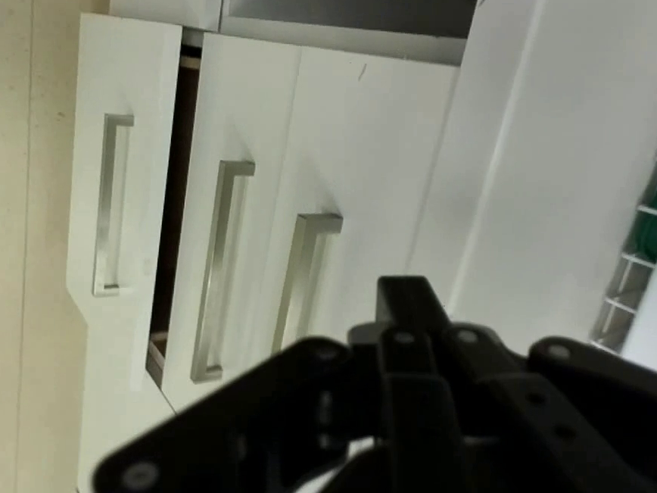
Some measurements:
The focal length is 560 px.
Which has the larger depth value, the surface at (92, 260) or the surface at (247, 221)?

the surface at (92, 260)

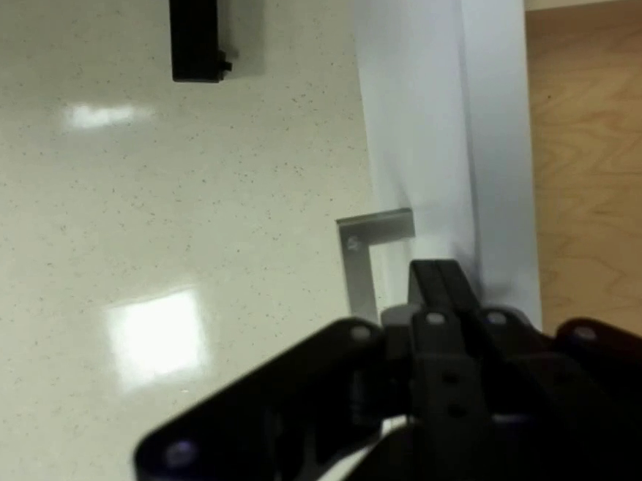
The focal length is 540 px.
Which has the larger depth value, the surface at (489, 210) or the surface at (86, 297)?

the surface at (86, 297)

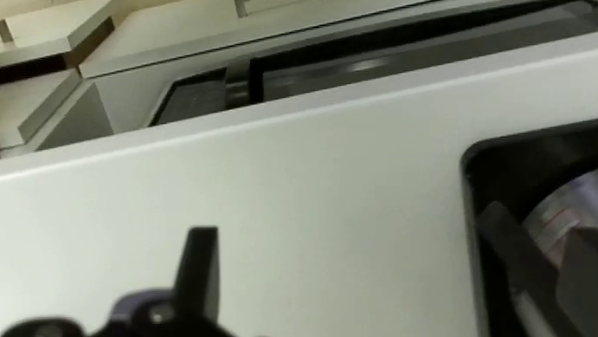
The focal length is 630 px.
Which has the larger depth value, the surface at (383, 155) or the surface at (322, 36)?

the surface at (322, 36)

